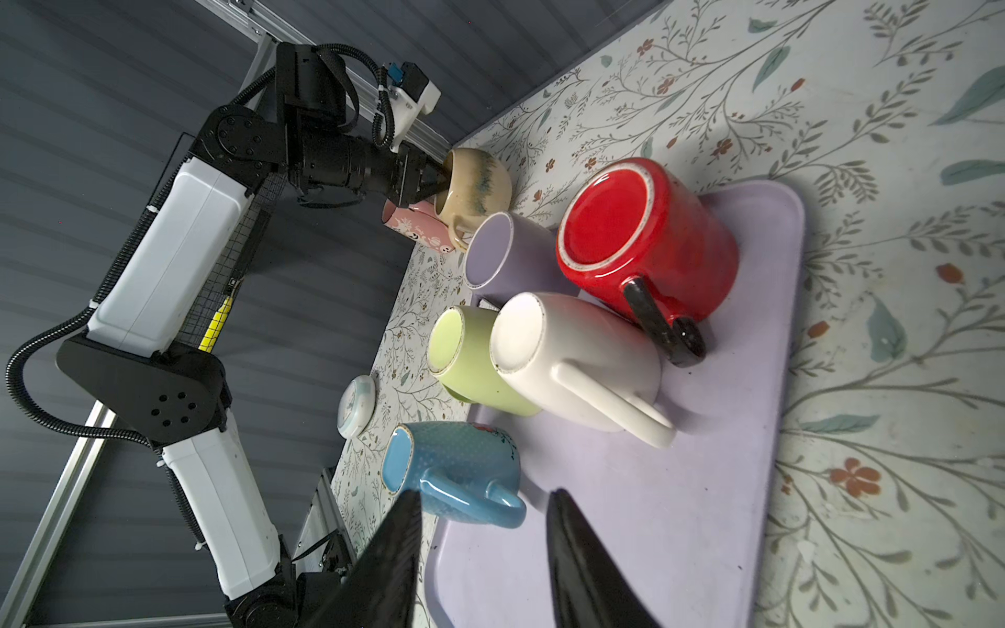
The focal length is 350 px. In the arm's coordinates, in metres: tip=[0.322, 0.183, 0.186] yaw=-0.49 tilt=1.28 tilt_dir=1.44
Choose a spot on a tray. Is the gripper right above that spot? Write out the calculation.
Tray: at (675, 504)
Spot straight below the gripper: (733, 543)
Error right in the image ≈ -0.025 m
Error up in the image ≈ 0.021 m
Image right, in the arm's axes = (cos(yaw), sin(yaw)) = (cos(-0.49), sin(-0.49)) = (0.882, -0.471)
Image up, in the arm's axes = (-sin(yaw), cos(yaw)) = (0.471, 0.882)
Move = error right × image right + error up × image up = -0.025 × (0.882, -0.471) + 0.021 × (0.471, 0.882) = (-0.012, 0.030) m
Goal = tip + move = (0.322, 0.183) + (-0.012, 0.030) = (0.310, 0.213) m
Distance to move = √((-0.012)² + 0.030²) = 0.032 m
Lined up (within 0.02 m)? 0.032 ≥ 0.02, so no
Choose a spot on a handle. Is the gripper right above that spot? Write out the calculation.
Handle: at (629, 413)
Spot straight below the gripper: (733, 543)
Error right in the image ≈ -0.011 m
Error up in the image ≈ 0.057 m
Image right, in the arm's axes = (cos(yaw), sin(yaw)) = (cos(-0.49), sin(-0.49)) = (0.882, -0.471)
Image up, in the arm's axes = (-sin(yaw), cos(yaw)) = (0.471, 0.882)
Move = error right × image right + error up × image up = -0.011 × (0.882, -0.471) + 0.057 × (0.471, 0.882) = (0.017, 0.055) m
Goal = tip + move = (0.322, 0.183) + (0.017, 0.055) = (0.339, 0.238) m
Distance to move = √(0.017² + 0.055²) = 0.058 m
Lined up (within 0.02 m)? 0.058 ≥ 0.02, so no
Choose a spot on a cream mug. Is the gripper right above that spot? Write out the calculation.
Cream mug: at (570, 354)
Spot straight below the gripper: (733, 543)
Error right in the image ≈ -0.023 m
Error up in the image ≈ 0.086 m
Image right, in the arm's axes = (cos(yaw), sin(yaw)) = (cos(-0.49), sin(-0.49)) = (0.882, -0.471)
Image up, in the arm's axes = (-sin(yaw), cos(yaw)) = (0.471, 0.882)
Move = error right × image right + error up × image up = -0.023 × (0.882, -0.471) + 0.086 × (0.471, 0.882) = (0.020, 0.087) m
Goal = tip + move = (0.322, 0.183) + (0.020, 0.087) = (0.342, 0.270) m
Distance to move = √(0.020² + 0.087²) = 0.089 m
Lined up (within 0.02 m)? 0.089 ≥ 0.02, so no
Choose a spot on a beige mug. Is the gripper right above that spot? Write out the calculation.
Beige mug: at (479, 192)
Spot straight below the gripper: (733, 543)
Error right in the image ≈ -0.130 m
Error up in the image ≈ 0.360 m
Image right, in the arm's axes = (cos(yaw), sin(yaw)) = (cos(-0.49), sin(-0.49)) = (0.882, -0.471)
Image up, in the arm's axes = (-sin(yaw), cos(yaw)) = (0.471, 0.882)
Move = error right × image right + error up × image up = -0.130 × (0.882, -0.471) + 0.360 × (0.471, 0.882) = (0.055, 0.379) m
Goal = tip + move = (0.322, 0.183) + (0.055, 0.379) = (0.377, 0.562) m
Distance to move = √(0.055² + 0.379²) = 0.383 m
Lined up (within 0.02 m)? 0.383 ≥ 0.02, so no
